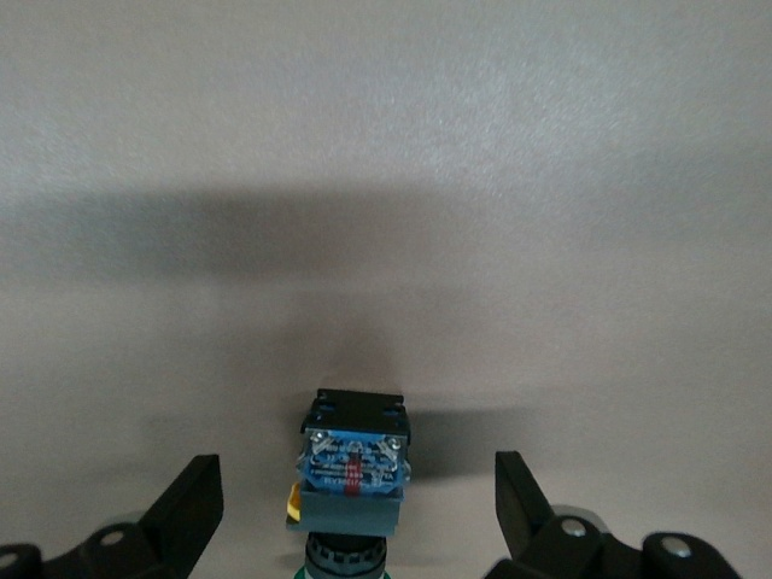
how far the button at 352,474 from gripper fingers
The distance separating the button at 352,474 from the fingertips is 2.6 cm.
